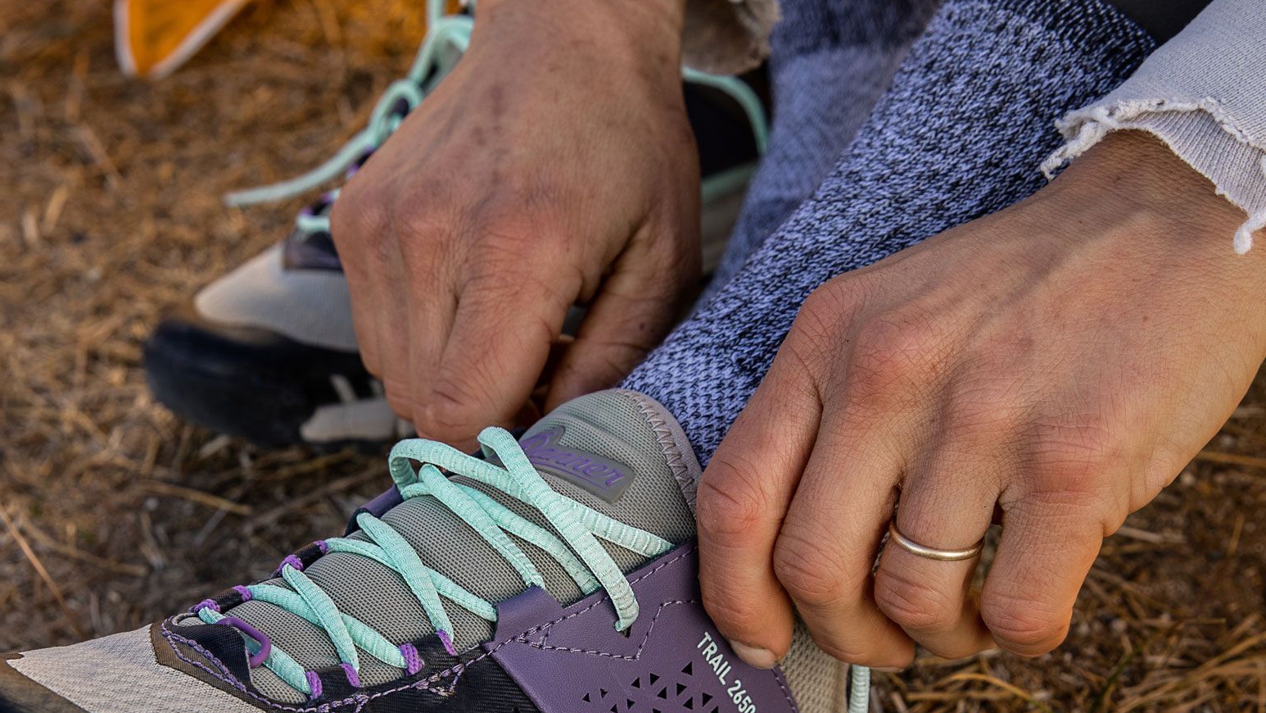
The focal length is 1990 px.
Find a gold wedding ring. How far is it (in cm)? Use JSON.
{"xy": [933, 549], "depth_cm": 45.9}
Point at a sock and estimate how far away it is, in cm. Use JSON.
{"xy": [905, 171], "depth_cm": 51.4}
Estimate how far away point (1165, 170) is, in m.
0.455
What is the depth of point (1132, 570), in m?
0.641
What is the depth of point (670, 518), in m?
0.498
